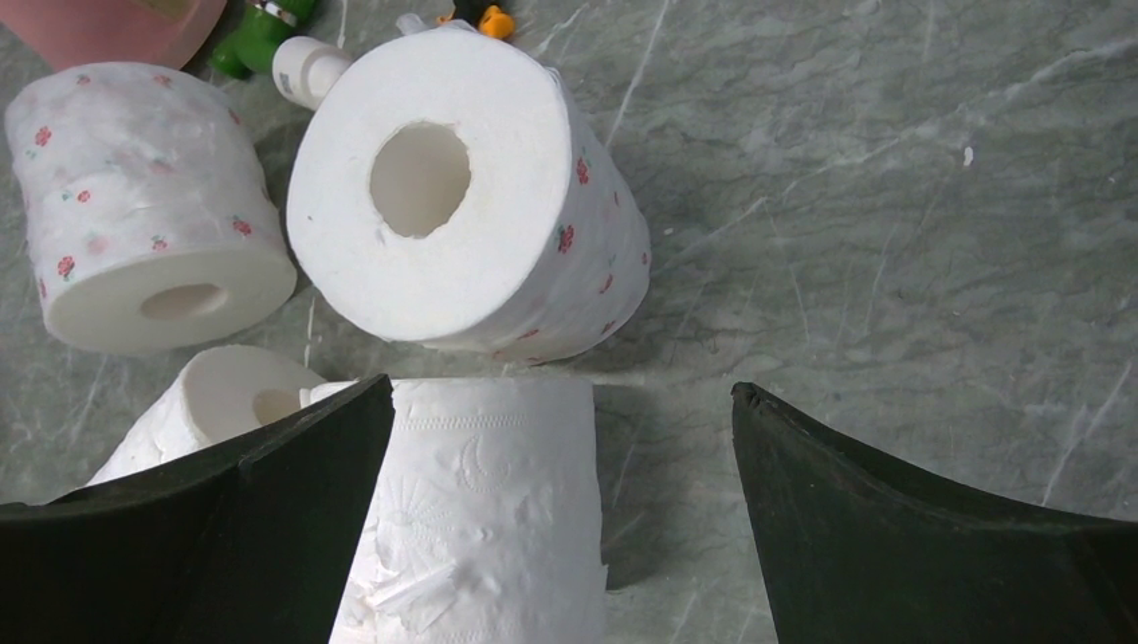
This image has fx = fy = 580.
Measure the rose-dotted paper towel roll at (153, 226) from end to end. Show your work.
True size ≈ 15.1 cm
Endpoints: (116, 63), (181, 345)
Size in pixels = √((181 − 116)² + (345 − 63)²) = 289 px
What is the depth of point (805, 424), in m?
0.110
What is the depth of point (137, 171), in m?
0.271
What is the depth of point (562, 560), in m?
0.203
